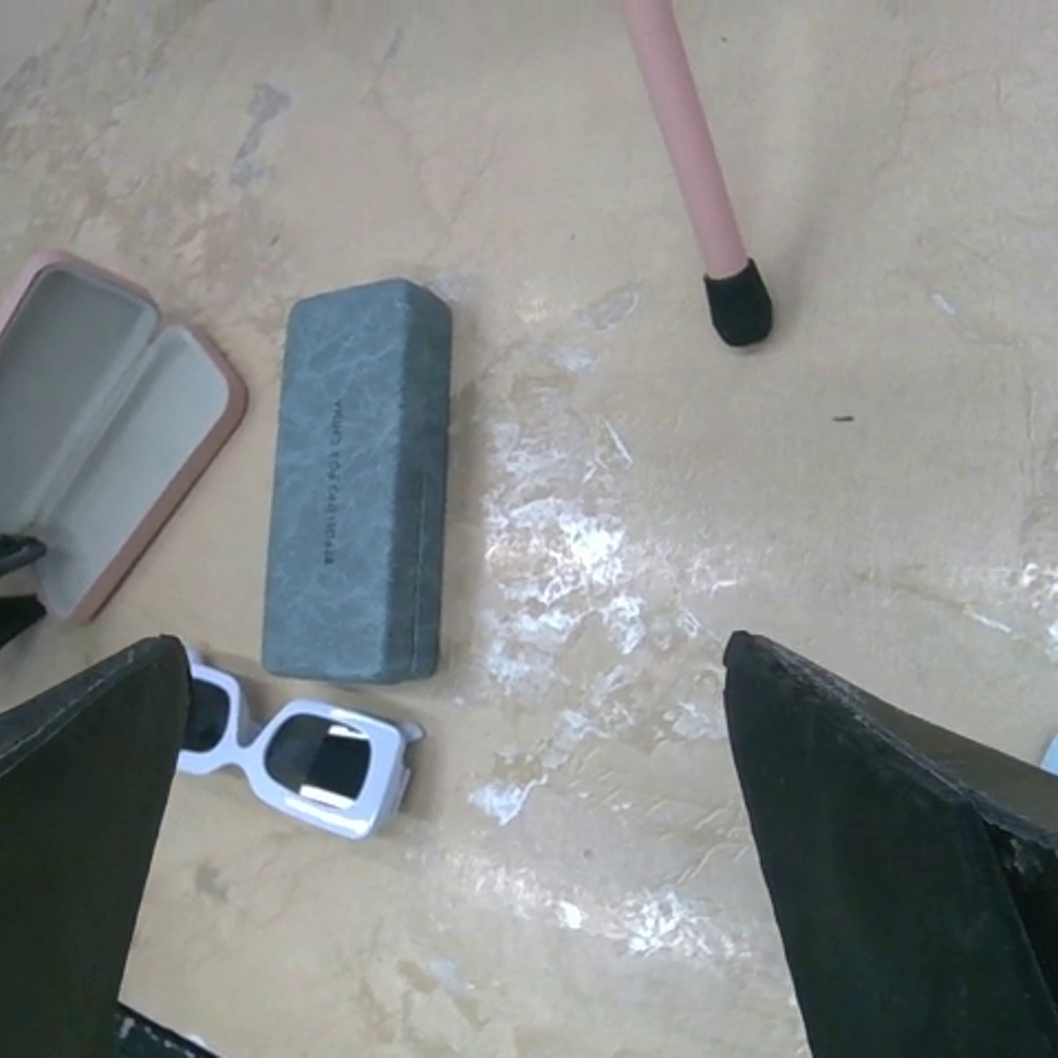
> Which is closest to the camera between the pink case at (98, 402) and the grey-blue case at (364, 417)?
The grey-blue case.
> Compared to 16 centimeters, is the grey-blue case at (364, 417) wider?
No.
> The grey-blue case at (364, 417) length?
15.7 centimeters.
